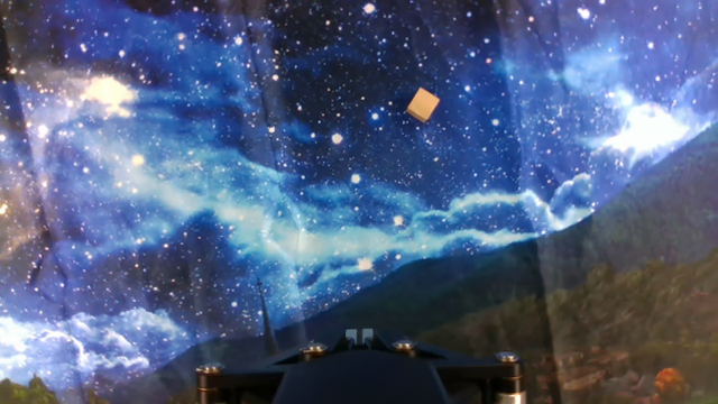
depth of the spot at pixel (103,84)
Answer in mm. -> 432 mm.
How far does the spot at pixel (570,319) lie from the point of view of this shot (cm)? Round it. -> 44 cm.
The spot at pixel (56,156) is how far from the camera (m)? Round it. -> 0.43 m.
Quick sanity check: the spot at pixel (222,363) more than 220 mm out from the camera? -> Yes.
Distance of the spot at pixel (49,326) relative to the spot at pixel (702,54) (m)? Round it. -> 0.61 m.
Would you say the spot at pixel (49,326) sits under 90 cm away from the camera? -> Yes.
